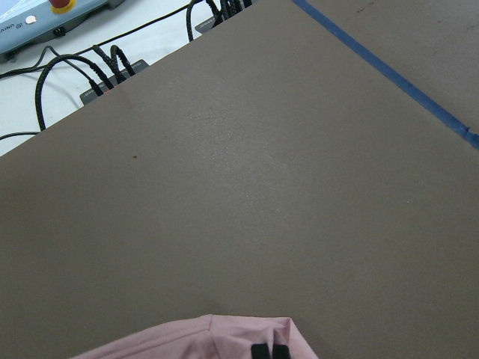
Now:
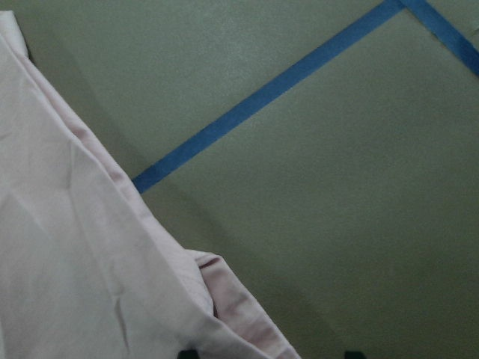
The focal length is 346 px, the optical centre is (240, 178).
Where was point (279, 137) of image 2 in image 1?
out of view
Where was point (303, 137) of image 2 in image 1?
out of view
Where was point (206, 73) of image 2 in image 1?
out of view
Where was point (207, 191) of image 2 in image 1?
out of view
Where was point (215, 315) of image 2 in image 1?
out of view
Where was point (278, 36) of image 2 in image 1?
out of view
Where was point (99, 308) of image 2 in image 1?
out of view
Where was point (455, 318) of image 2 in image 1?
out of view
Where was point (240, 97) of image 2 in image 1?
out of view
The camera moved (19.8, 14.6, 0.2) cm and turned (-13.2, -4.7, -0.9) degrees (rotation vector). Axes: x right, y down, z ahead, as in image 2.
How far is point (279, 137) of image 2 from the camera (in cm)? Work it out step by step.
Match in image 1: out of view, so can't triangulate
Estimated depth ≈ 17.8 cm
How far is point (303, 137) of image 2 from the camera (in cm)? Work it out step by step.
Match in image 1: out of view, so can't triangulate
Estimated depth ≈ 17.5 cm
